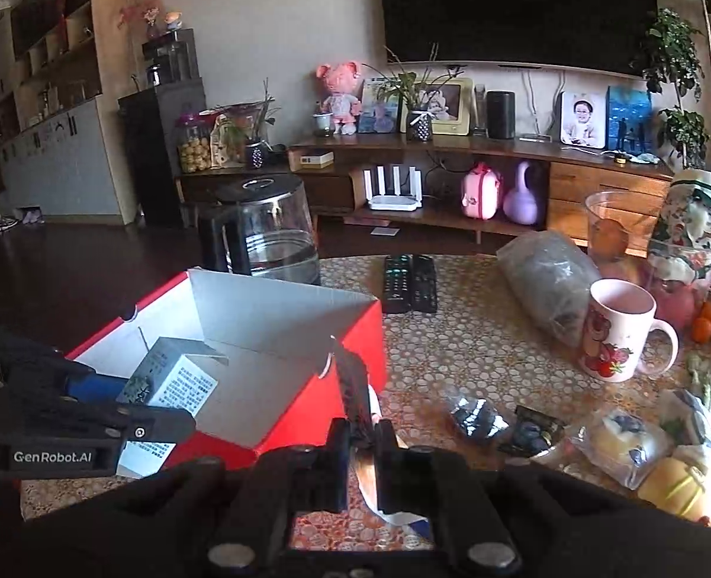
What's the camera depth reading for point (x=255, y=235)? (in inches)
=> About 23.5 inches.
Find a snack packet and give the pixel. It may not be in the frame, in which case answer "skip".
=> (x=355, y=388)
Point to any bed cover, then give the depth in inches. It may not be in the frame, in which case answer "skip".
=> skip
